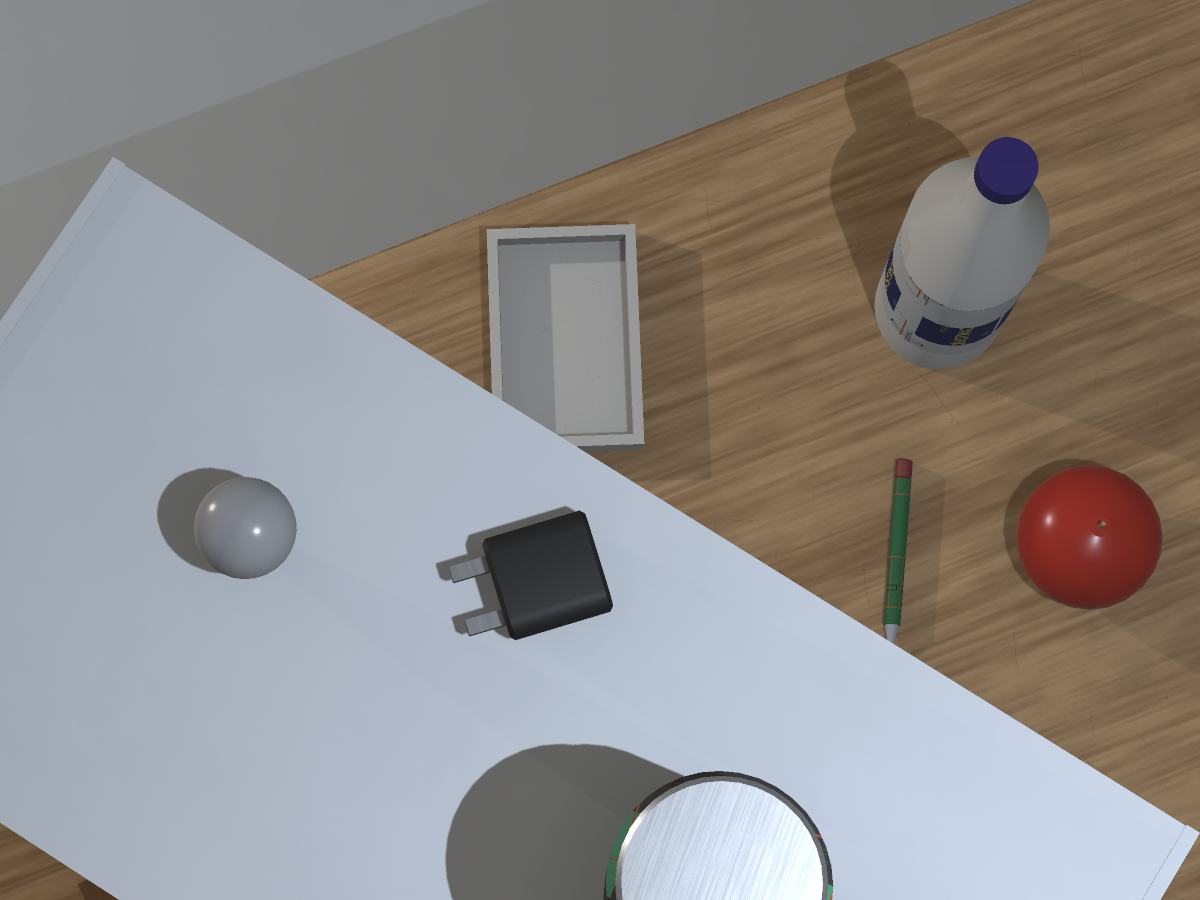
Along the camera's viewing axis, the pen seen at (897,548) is one hundred seventy-eight centimetres out.
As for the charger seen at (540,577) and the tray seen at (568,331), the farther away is the tray.
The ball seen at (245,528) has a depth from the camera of one hundred eighteen centimetres.
